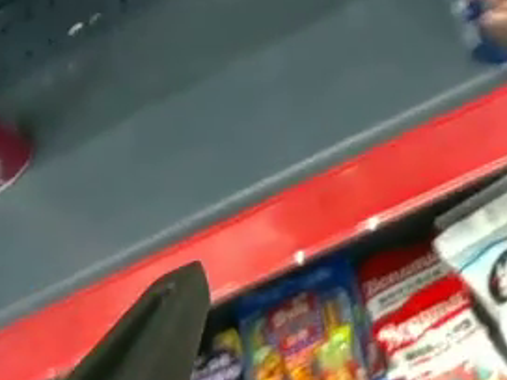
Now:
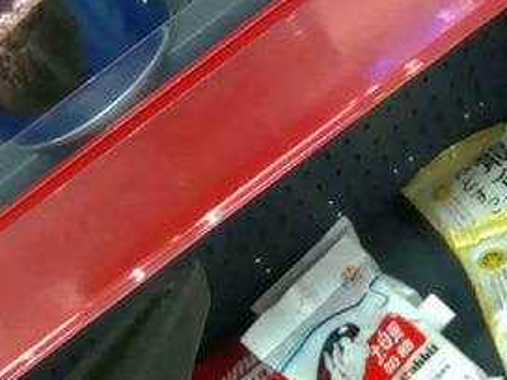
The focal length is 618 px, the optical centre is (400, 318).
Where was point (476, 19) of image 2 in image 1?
out of view
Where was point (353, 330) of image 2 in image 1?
out of view
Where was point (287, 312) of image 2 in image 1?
[472, 227]
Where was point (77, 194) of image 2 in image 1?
out of view
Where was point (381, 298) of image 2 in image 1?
out of view
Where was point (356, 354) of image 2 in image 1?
out of view
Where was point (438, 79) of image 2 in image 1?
out of view
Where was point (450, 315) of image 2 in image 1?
out of view
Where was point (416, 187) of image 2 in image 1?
out of view
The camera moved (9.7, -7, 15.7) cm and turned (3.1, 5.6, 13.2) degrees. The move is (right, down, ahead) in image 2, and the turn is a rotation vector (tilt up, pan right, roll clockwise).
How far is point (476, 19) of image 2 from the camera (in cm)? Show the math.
Same point in image 1: out of view, so can't triangulate
Estimated depth ≈ 19.4 cm
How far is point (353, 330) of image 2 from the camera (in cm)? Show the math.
Same point in image 1: out of view, so can't triangulate
Estimated depth ≈ 56.0 cm
